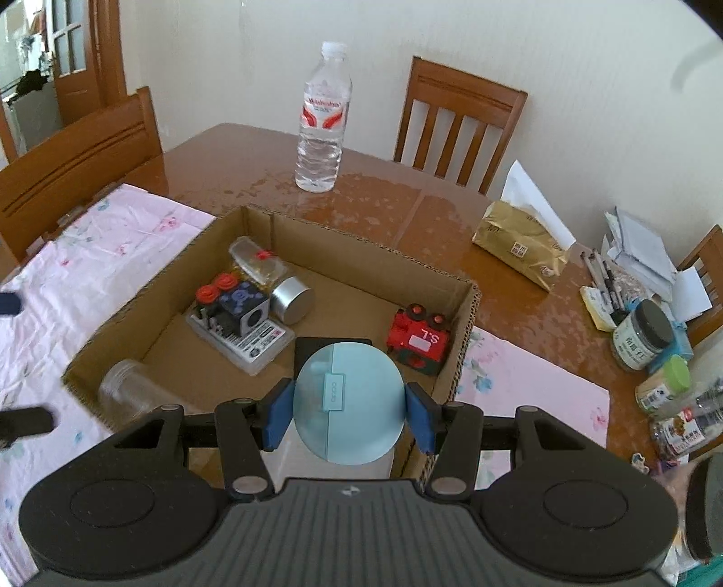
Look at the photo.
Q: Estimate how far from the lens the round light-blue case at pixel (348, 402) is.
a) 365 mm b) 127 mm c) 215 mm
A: b
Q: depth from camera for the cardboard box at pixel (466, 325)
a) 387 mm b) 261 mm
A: b
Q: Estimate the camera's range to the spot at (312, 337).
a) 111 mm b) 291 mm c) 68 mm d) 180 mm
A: b
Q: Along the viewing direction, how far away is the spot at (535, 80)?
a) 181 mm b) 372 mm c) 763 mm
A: c
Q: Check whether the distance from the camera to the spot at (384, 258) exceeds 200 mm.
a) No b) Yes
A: b
